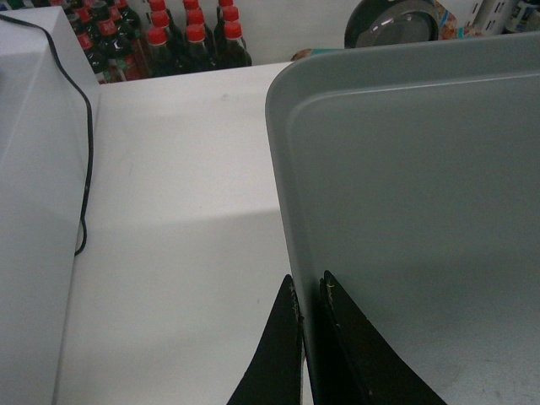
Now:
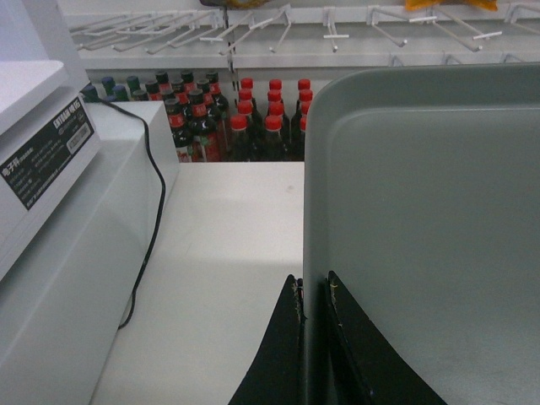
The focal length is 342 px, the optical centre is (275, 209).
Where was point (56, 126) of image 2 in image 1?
out of view
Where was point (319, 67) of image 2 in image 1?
out of view
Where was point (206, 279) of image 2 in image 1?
[156, 195]
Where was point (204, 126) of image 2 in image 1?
[117, 47]
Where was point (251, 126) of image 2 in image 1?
[172, 41]
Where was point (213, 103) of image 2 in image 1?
[121, 19]
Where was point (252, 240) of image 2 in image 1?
[196, 151]
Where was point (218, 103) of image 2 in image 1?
[128, 19]
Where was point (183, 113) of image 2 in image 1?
[88, 33]
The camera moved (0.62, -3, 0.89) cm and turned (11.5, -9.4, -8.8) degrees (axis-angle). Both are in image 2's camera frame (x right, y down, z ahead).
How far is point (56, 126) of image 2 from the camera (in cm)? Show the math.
Match in image 1: out of view, so can't triangulate
Estimated depth ≈ 24.6 cm
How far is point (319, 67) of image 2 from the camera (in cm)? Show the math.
Match in image 1: out of view, so can't triangulate
Estimated depth ≈ 83.9 cm
